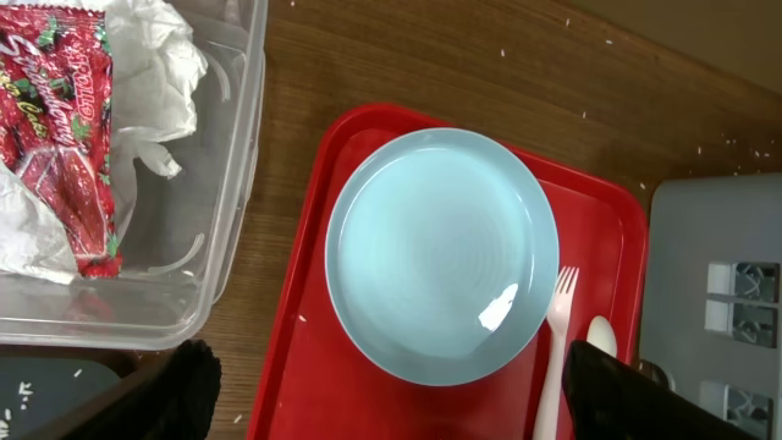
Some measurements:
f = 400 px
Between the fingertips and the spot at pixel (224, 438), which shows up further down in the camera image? The spot at pixel (224, 438).
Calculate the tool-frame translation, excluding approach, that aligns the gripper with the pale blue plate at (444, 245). Right: 40 millimeters, down: 78 millimeters.
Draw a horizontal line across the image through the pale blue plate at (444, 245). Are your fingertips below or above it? Below.
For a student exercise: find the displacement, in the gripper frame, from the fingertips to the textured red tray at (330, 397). Left: 42 millimeters, down: 161 millimeters, forward: 123 millimeters.
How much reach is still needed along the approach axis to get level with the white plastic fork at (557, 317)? 189 millimeters.
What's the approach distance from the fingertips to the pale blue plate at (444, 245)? 194 millimeters.
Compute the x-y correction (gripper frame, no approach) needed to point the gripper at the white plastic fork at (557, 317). Right: 138 millimeters, down: 144 millimeters.
